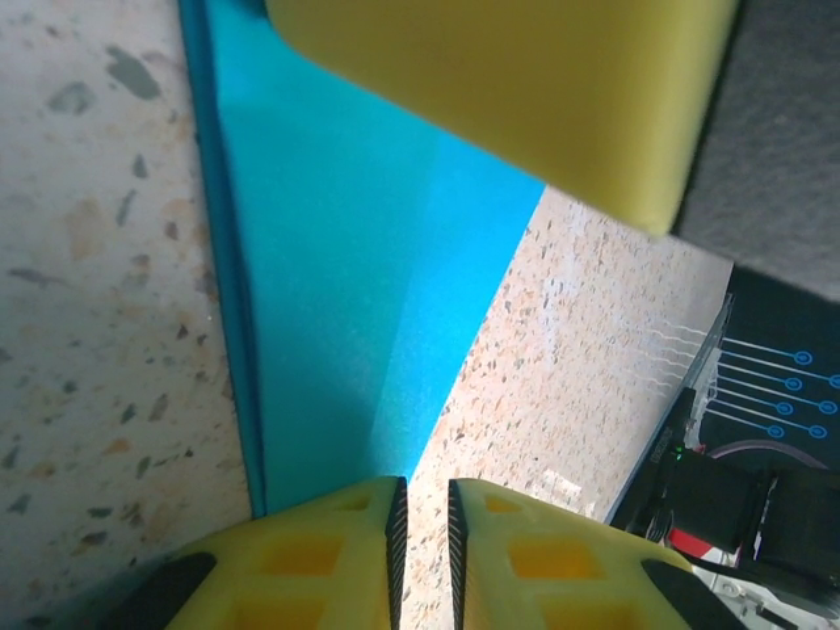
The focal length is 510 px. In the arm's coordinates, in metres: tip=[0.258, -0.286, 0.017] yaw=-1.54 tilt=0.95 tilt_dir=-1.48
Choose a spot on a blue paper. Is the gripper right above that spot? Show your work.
Blue paper: pixel (369, 230)
Going straight down, the gripper lands at: (384, 478)
Error right in the image ≈ -0.002 m
Error up in the image ≈ 0.050 m
Image right, in the arm's axes = (cos(yaw), sin(yaw)) = (cos(-1.54), sin(-1.54)) = (0.031, -1.000)
Image up, in the arm's axes = (-sin(yaw), cos(yaw)) = (1.000, 0.031)
Move = error right * image right + error up * image up = -0.002 * (0.031, -1.000) + 0.050 * (1.000, 0.031) = (0.050, 0.004) m
Target = tip + move = (0.258, -0.286) + (0.050, 0.004) = (0.308, -0.282) m
Distance to move = sqrt(0.050^2 + 0.004^2) = 0.050 m
Lined up (within 0.02 m)? 0.050 >= 0.02, so no
